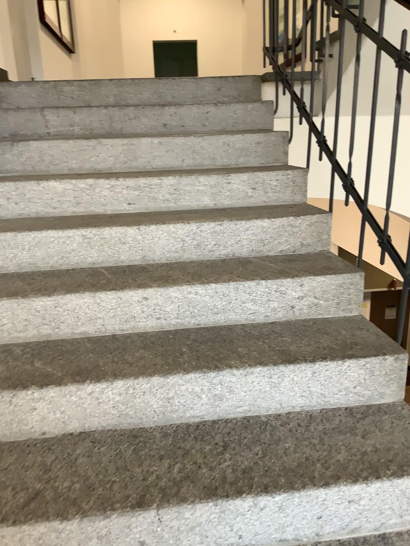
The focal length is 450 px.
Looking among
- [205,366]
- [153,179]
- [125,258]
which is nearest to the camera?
[205,366]

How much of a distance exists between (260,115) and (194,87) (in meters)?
0.50

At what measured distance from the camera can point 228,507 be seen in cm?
101

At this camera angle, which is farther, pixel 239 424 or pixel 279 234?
pixel 279 234

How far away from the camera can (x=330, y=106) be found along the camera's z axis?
274 centimetres

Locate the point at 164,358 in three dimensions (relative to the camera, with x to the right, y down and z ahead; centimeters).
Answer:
(-12, 27, 134)

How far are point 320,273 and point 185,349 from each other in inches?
22.0

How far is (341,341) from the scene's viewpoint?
1.44 meters

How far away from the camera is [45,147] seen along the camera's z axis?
2.19 m

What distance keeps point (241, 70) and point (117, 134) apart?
1.33m

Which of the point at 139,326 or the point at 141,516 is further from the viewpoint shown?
the point at 139,326

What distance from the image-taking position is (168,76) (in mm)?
2967

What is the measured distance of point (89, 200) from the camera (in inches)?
76.7

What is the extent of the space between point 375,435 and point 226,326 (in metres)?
0.57

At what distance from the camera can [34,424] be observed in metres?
1.18

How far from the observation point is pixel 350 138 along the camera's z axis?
2.22 meters

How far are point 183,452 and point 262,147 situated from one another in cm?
158

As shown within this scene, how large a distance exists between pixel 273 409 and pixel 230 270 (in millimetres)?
530

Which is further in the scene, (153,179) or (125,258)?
(153,179)

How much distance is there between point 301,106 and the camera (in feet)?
6.64

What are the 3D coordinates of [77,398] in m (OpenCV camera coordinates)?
(-0.35, 0.37, 1.26)

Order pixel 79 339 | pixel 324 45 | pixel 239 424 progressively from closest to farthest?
pixel 239 424
pixel 79 339
pixel 324 45

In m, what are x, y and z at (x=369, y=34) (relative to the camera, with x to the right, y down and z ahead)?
(0.57, -0.80, 1.56)
